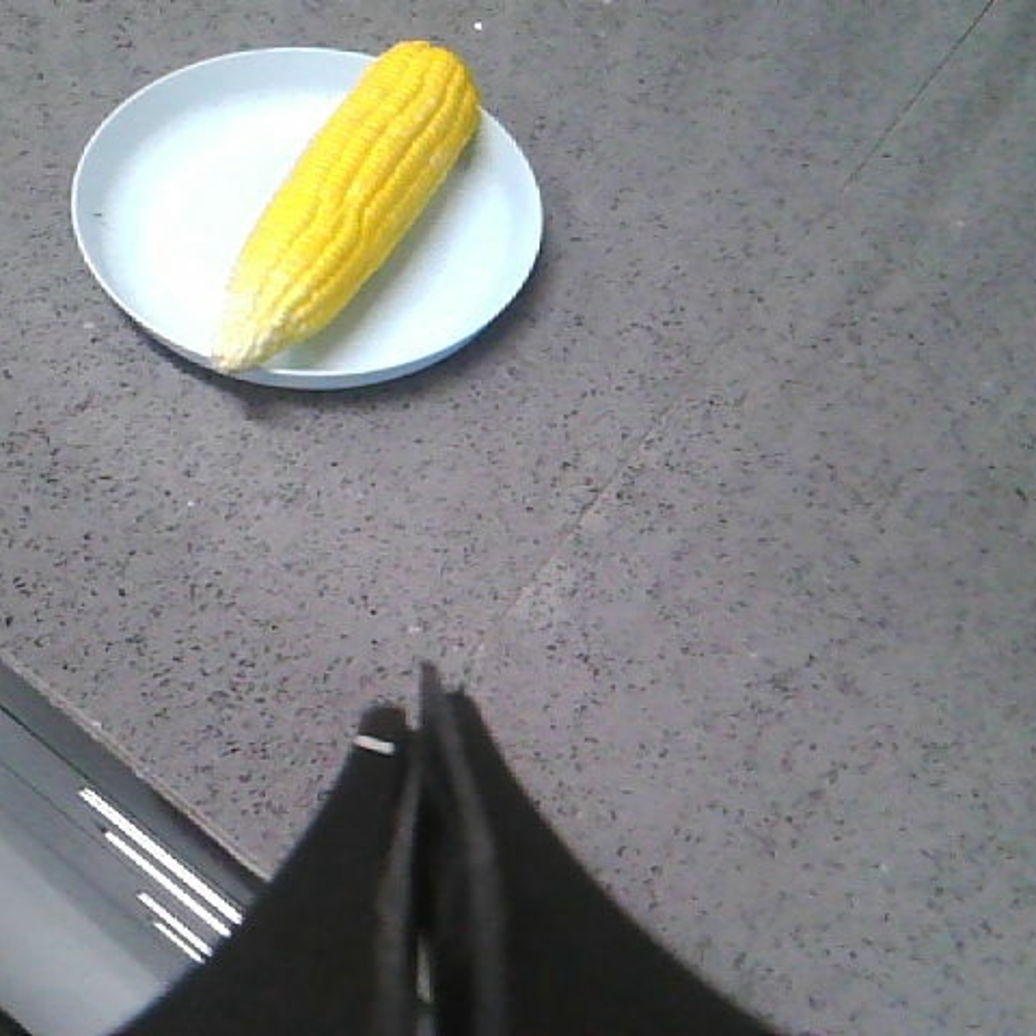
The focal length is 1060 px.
### Is the measured width of the corn below 0.02 m?
A. No
B. Yes
A

### In the wrist camera image, does the plate at <175, 182> need to be moved right or left to be at the corn?
A. right
B. left
A

